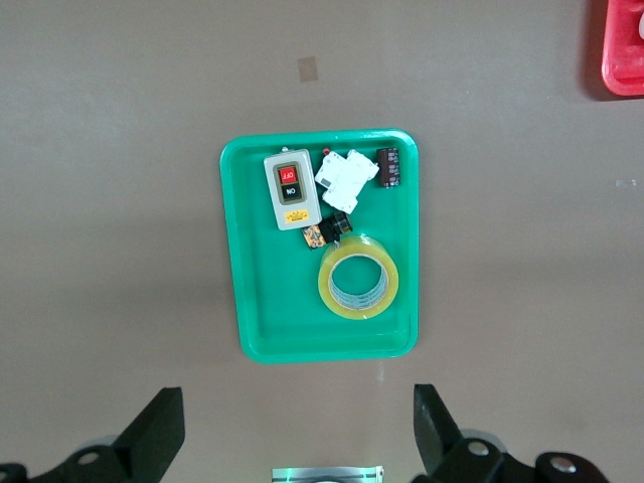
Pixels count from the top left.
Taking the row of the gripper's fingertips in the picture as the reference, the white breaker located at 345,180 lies above it.
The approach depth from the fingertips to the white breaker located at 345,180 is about 36.1 centimetres.
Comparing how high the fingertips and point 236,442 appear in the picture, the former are higher.
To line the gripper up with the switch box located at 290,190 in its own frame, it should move 3.5 centimetres left and 10.3 centimetres up.
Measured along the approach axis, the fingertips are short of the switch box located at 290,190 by 34.5 centimetres.
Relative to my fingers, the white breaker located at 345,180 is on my right.
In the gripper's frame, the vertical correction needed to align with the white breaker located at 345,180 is 11.7 centimetres up.
